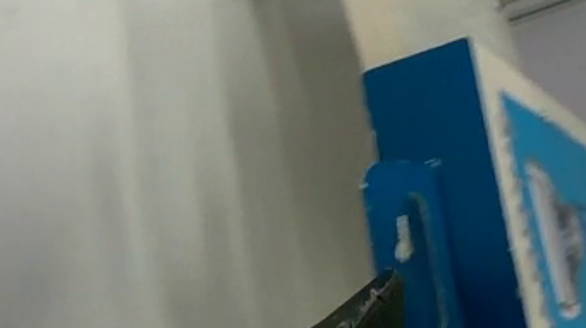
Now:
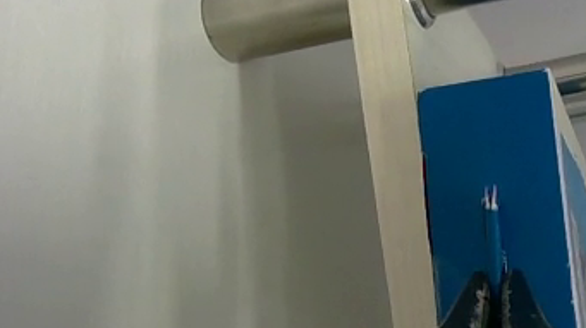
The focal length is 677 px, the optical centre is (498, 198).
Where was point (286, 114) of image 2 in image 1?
[296, 37]
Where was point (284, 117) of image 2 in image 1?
[294, 40]
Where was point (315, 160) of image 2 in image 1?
[328, 73]
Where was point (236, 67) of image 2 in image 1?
[248, 1]
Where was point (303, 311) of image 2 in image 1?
[336, 199]
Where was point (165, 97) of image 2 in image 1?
[193, 36]
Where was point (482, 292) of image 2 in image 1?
on the gripper
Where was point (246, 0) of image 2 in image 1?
out of view
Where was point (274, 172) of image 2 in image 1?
[293, 87]
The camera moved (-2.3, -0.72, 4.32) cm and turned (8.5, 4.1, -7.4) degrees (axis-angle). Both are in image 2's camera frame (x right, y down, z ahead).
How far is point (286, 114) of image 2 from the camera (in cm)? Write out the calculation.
Same point in image 1: (296, 37)
Lens distortion: small
Corrected for the turn = (296, 37) rotated by (-8.5, -4.1, 7.4) degrees = (264, 110)
Disparity in x = 264 − 286 = -22 px
Pixels from centre = 264 − 498 = -234 px
Depth = (focal length × move right − pixels from centre × move ahead) / disparity = (677 × (-2.3) − (-234) × 4.32) / (-22) = (-1557.1 − (-1010.88)) / (-22) = -546.22 / (-22) = 24.8 cm
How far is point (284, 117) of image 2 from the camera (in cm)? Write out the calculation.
Same point in image 1: (294, 40)
Lens distortion: small
Corrected for the turn = (294, 40) rotated by (-8.5, -4.1, 7.4) degrees = (262, 113)
Disparity in x = 262 − 284 = -22 px
Pixels from centre = 262 − 498 = -236 px
Depth = (focal length × move right − pixels from centre × move ahead) / disparity = (677 × (-2.3) − (-236) × 4.32) / (-22) = (-1557.1 − (-1019.52)) / (-22) = -537.58 / (-22) = 24.4 cm
